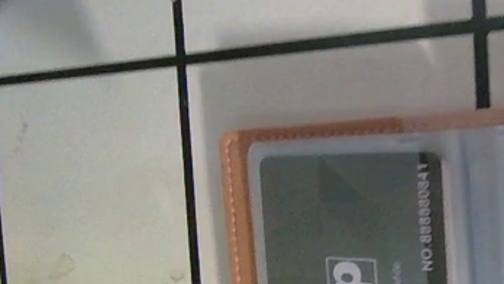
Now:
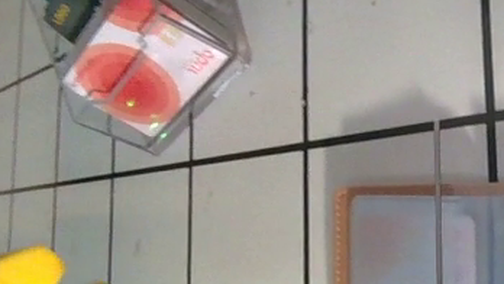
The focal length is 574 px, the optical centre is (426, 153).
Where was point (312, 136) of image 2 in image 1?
[191, 47]
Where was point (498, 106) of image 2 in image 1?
[492, 11]
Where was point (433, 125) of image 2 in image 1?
[393, 34]
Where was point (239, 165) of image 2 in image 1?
[71, 87]
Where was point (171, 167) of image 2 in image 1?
out of view
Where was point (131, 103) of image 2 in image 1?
out of view
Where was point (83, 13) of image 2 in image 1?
out of view
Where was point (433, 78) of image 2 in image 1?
out of view
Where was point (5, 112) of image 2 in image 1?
out of view
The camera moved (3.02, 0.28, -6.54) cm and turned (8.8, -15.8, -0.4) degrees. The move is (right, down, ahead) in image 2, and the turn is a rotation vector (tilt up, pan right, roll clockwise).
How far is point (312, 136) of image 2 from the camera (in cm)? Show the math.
Same point in image 1: (191, 47)
Lens distortion: small
With the camera's turn undone = (191, 47) rotated by (-8.8, 15.8, 0.4) degrees = (364, 140)
Shift in x = 364 − 312 = 52 px
Pixels from centre = 364 − 426 = -62 px
Depth = (focal length × move right − pixels from centre × move ahead) ÷ shift = (574 × 3.02 − (-62) × (-6.54)) ÷ 52 = (1733.48 − 405.48) ÷ 52 = 1328 ÷ 52 = 25.5 cm
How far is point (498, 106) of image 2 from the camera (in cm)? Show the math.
Same point in image 1: (492, 11)
Lens distortion: small
With the camera's turn undone = (492, 11) rotated by (-8.8, 15.8, 0.4) degrees = (659, 97)
Shift in x = 659 − 498 = 161 px
Pixels from centre = 659 − 426 = 233 px
Depth = (focal length × move right − pixels from centre × move ahead) ÷ shift = (574 × 3.02 − 233 × (-6.54)) ÷ 161 = (1733.48 − (-1523.82)) ÷ 161 = 3257.3 ÷ 161 = 20.2 cm
